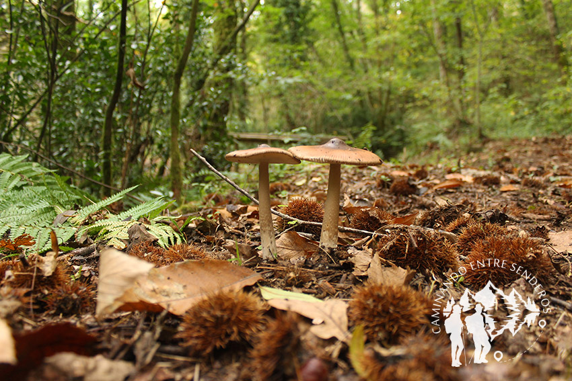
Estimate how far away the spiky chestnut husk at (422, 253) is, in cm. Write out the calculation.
Edge pixels: (377, 243), (457, 256)
Physical span ≈ 7.5 cm
Span in the image = √((457 − 377)² + (256 − 243)²) = 81 px
Focal length ≈ 430 px
Depth = focal length × physical span / span in the image = 430 × 7.5 / 81 = 39.8 cm
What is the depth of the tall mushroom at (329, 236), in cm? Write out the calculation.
Edge pixels: (300, 145), (335, 247)
Physical span ≈ 10.4 cm
Span in the image = √((335 − 300)² + (247 − 145)²) = 108 px
Depth = focal length × physical span / span in the image = 430 × 10.4 / 108 = 41.4 cm
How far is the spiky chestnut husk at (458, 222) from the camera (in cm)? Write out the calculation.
Edge pixels: (447, 231), (471, 215)
Physical span ≈ 3.3 cm
Span in the image = √((471 − 447)² + (231 − 215)²) = 29 px
Depth = focal length × physical span / span in the image = 430 × 3.3 / 29 = 48.9 cm
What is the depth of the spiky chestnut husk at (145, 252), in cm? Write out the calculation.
Edge pixels: (127, 249), (161, 264)
Physical span ≈ 3.7 cm
Span in the image = √((161 − 127)² + (264 − 249)²) = 37 px
Depth = focal length × physical span / span in the image = 430 × 3.7 / 37 = 43.0 cm
